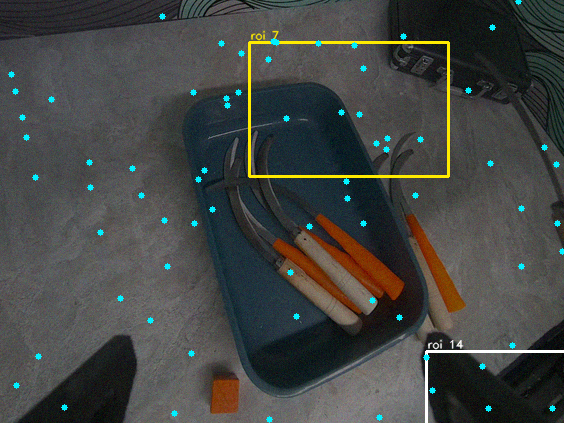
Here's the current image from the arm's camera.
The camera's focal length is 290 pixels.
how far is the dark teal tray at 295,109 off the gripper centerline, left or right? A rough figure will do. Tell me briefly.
3 centimetres to the right.
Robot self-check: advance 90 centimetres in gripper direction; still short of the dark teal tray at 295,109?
Nope.
